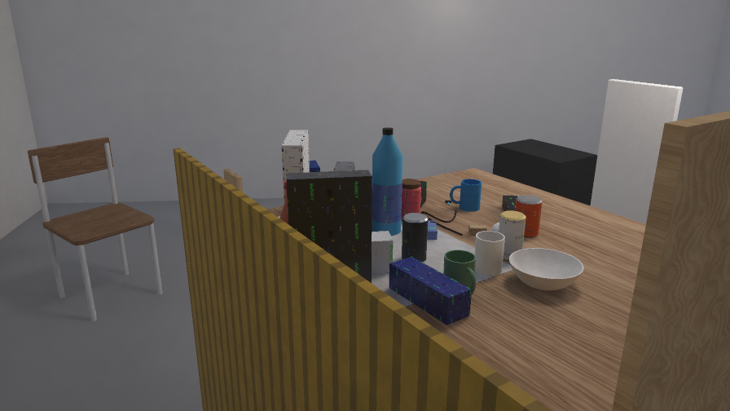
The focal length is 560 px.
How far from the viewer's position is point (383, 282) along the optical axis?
1374 millimetres

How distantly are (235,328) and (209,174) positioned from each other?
15.75 inches

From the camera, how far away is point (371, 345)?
85.2 centimetres

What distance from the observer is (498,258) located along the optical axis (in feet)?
4.588

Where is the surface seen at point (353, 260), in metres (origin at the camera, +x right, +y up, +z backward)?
(-0.028, -0.131, -1.336)

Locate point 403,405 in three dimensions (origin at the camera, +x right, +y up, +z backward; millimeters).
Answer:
(55, -286, -803)

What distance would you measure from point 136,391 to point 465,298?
5.874 ft

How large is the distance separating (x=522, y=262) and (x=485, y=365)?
805 mm

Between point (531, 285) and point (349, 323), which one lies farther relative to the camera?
point (531, 285)

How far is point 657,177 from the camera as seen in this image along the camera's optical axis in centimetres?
50.6

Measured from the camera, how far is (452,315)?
3.912ft

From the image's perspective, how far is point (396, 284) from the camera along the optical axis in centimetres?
131.8

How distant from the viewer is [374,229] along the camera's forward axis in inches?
65.61

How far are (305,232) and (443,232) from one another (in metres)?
0.543

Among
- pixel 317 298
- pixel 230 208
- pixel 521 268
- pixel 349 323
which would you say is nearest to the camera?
pixel 349 323

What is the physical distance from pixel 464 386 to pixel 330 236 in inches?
26.75

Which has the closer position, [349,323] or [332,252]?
[349,323]

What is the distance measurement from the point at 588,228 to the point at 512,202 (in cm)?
24.3

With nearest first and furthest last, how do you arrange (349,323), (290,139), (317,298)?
(349,323) < (317,298) < (290,139)

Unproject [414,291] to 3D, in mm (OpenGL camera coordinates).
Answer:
(111, -194, -1264)

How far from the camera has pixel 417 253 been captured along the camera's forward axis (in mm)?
1459

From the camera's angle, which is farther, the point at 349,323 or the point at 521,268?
the point at 521,268

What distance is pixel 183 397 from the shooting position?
2.359m
